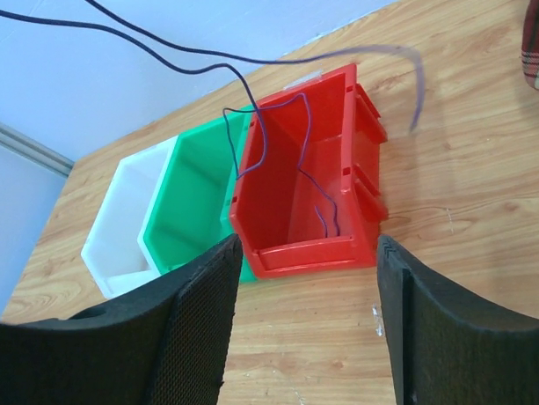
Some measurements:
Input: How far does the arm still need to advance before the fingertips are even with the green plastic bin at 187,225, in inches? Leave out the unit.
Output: 6.8
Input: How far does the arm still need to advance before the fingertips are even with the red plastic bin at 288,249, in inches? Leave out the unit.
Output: 3.7
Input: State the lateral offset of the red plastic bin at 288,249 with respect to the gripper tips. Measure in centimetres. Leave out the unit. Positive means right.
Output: -2.6
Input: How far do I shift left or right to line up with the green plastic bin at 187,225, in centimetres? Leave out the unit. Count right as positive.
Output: -15.3
